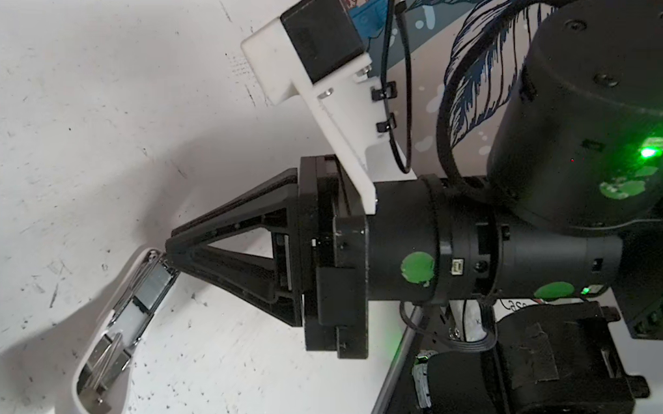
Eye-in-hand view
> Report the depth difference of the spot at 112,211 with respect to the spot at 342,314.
4.0 cm
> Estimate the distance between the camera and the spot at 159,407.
21.6 cm
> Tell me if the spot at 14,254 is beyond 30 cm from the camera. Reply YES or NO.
NO
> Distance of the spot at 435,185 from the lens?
22.3 cm
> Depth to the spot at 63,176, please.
21.4 cm
